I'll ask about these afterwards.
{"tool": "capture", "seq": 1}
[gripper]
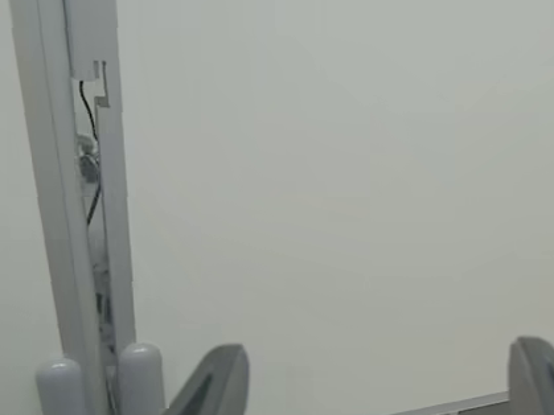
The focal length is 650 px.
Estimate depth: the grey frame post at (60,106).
0.530 meters.
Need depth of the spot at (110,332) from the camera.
0.612 meters.
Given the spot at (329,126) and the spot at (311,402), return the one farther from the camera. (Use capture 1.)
The spot at (311,402).
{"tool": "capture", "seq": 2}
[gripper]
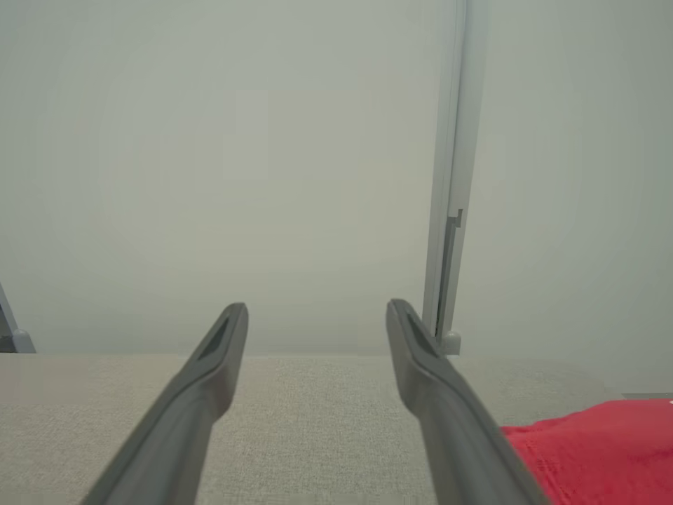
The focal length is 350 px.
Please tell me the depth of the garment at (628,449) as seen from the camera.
0.223 meters.
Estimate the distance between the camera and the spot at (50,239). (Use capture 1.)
0.561 meters.
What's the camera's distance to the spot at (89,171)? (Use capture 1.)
0.555 meters.
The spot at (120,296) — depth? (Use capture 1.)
0.594 meters.
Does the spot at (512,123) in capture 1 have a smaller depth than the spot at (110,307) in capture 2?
Yes.
